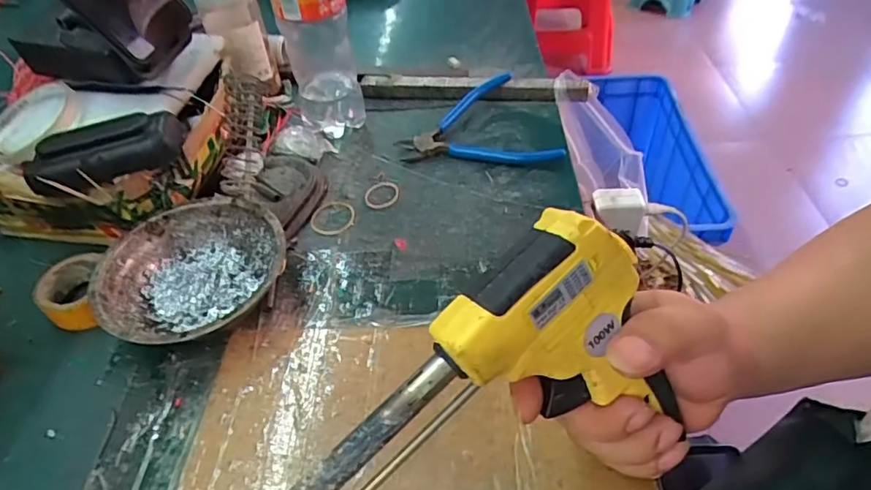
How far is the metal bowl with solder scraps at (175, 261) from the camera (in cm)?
38.5
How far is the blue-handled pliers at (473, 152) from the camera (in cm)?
52.1
